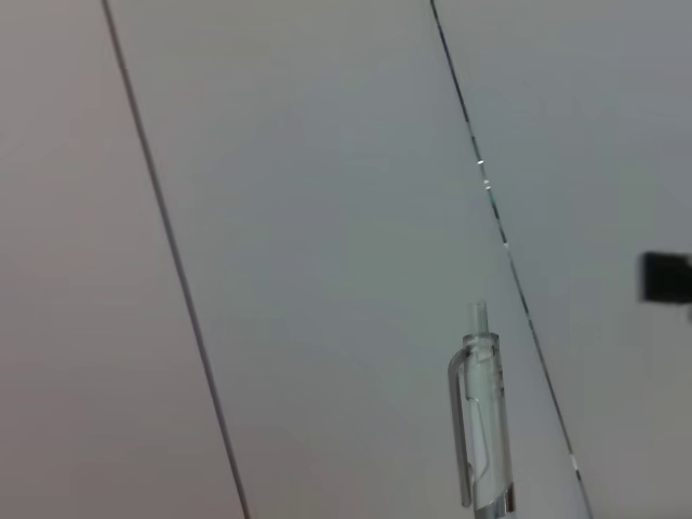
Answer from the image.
1. Not the pixel distance, the real one: how far is the spot at (324, 263) from the spot at (360, 343)?
69 mm.
2. What's the z-distance of the spot at (301, 249) from the camera?
500 mm.
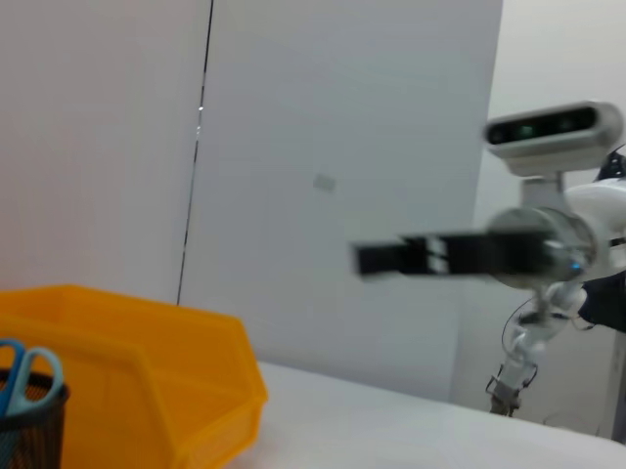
3. Not the pixel distance, the real one: how far is the spot at (448, 69) from the spot at (531, 21)?
1708 mm.
4. What's the z-distance of the spot at (118, 408) from the camera?
385 mm.
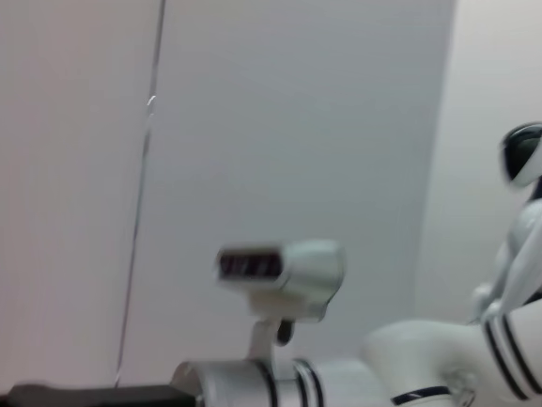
5. Not the pixel distance, the real one: how far is the spot at (45, 371) from the spot at (133, 39)?
451 mm.
6. What's the z-distance of the spot at (133, 39) from the camera?
802 mm.
